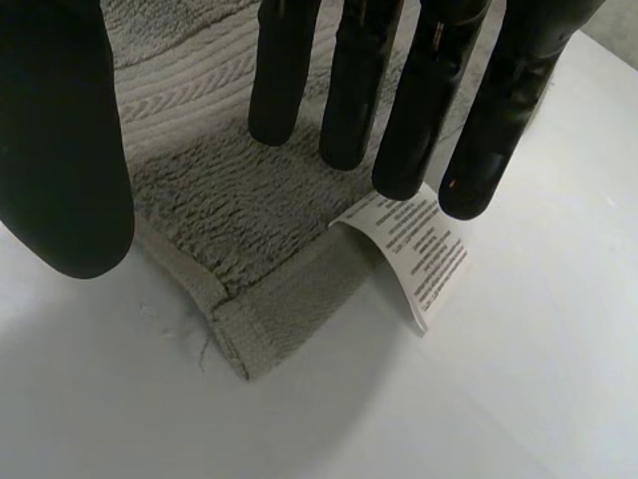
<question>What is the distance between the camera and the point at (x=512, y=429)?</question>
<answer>roughly 0.198 m</answer>
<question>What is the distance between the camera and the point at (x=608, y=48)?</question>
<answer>roughly 0.561 m</answer>
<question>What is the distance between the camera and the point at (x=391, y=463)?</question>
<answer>roughly 0.168 m</answer>
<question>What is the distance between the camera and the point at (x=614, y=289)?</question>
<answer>roughly 0.287 m</answer>
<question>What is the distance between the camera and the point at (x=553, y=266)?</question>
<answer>roughly 0.276 m</answer>
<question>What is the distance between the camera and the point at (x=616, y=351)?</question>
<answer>roughly 0.253 m</answer>
